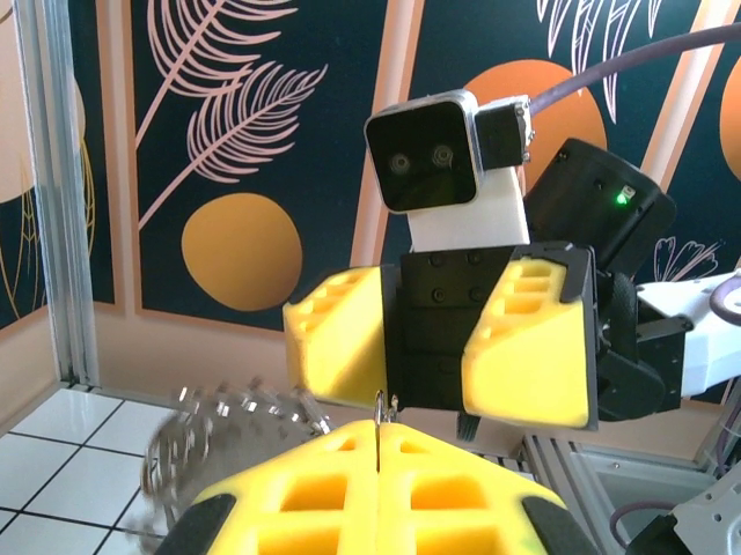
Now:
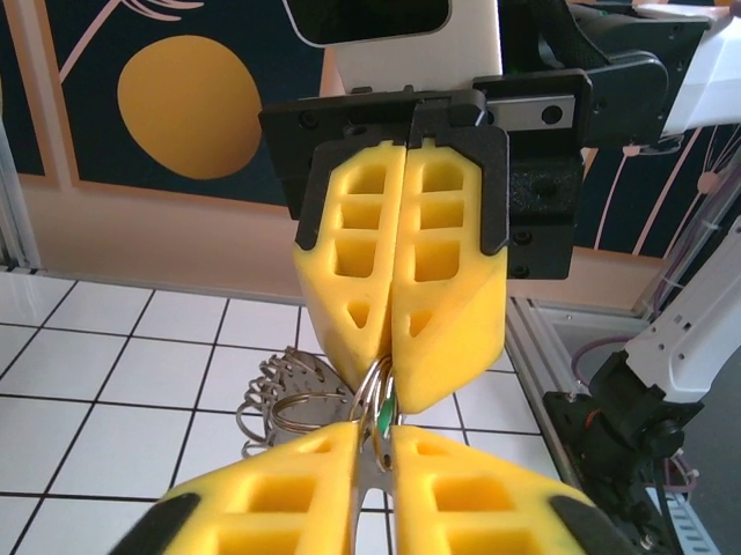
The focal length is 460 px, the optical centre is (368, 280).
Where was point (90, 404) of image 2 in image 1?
[108, 530]
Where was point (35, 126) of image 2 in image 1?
[113, 263]
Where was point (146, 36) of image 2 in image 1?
[210, 194]
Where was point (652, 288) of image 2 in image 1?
[713, 438]
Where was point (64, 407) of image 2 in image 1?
[84, 532]
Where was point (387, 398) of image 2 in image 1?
moved
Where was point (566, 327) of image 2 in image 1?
[613, 477]
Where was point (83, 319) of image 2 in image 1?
[121, 439]
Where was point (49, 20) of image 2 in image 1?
[137, 184]
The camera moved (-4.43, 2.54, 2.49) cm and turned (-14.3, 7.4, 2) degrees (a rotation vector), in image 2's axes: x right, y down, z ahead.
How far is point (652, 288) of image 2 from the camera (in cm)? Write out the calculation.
Same point in image 1: (713, 438)
Lens distortion: small
Without the rotation = (713, 438) rotated by (14.3, -7.4, -2) degrees = (618, 301)
Parallax in x = 618 - 652 = -34 px
Pixels from centre = 618 - 368 = 250 px
Depth = (focal length * move right - pixels from centre * move ahead) / parallax = (460 * (-4.43) - 250 * 2.49) / (-34) = (-2037.8 - 622.5) / (-34) = -2660.3 / (-34) = 78.2 cm
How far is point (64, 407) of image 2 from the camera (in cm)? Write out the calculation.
Same point in image 1: (84, 532)
Lens distortion: small
Without the rotation = (84, 532) rotated by (14.3, -7.4, -2) degrees = (37, 423)
Parallax in x = 37 - 64 = -27 px
Pixels from centre = 37 - 368 = -331 px
Depth = (focal length * move right - pixels from centre * move ahead) / parallax = (460 * (-4.43) - (-331) * 2.49) / (-27) = (-2037.8 - (-824.19)) / (-27) = -1213.61 / (-27) = 44.9 cm
